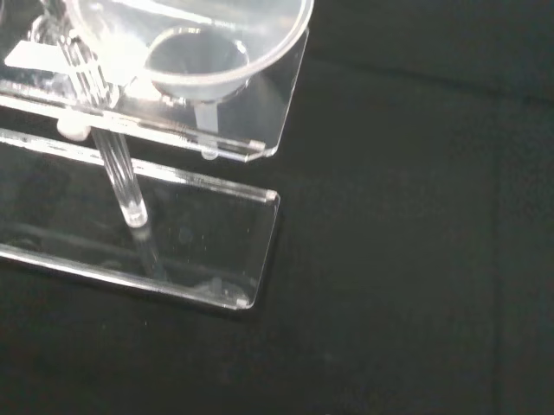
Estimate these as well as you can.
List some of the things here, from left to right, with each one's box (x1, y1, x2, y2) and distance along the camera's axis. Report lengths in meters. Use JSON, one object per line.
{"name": "clear acrylic rack", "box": [0, 0, 307, 310], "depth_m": 0.394}
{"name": "clear plastic cup", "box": [65, 0, 313, 101], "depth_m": 0.217}
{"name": "clear glass tube", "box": [92, 128, 148, 228], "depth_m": 0.302}

